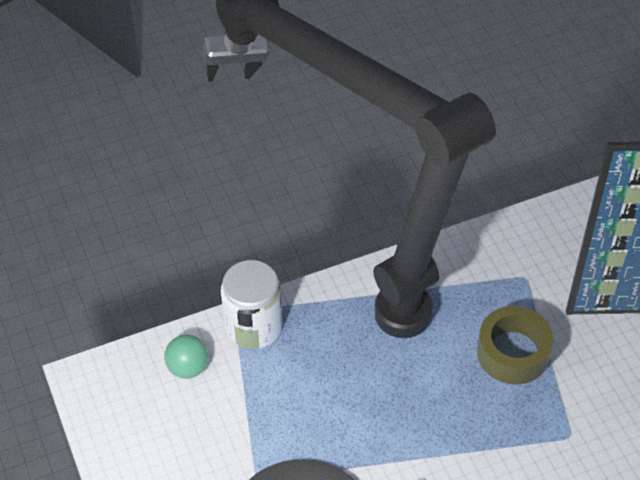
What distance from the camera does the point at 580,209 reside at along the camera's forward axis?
2.297 meters

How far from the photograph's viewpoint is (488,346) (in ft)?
6.828

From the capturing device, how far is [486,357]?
6.831 ft

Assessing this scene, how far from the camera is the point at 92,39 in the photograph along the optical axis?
350.4 cm

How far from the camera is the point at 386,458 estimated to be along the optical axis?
6.644 feet

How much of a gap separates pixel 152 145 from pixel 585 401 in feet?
5.071

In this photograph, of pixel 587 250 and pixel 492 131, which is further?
pixel 587 250

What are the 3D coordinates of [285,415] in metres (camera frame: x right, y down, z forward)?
(-0.051, 0.260, 2.068)

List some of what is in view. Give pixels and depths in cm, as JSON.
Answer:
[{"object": "ball", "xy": [186, 356], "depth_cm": 206.0}]

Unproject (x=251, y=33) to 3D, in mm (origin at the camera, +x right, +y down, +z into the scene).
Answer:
(-105, -317, 2146)

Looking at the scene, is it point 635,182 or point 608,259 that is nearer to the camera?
point 635,182

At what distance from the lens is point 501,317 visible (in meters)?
2.112

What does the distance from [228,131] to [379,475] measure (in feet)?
4.911

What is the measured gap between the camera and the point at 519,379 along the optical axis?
2086 mm

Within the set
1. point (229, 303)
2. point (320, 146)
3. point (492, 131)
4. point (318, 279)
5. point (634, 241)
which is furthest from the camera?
point (320, 146)

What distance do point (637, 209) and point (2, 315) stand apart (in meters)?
1.645

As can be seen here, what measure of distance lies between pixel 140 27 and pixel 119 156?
1.403 ft

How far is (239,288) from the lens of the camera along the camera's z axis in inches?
80.98
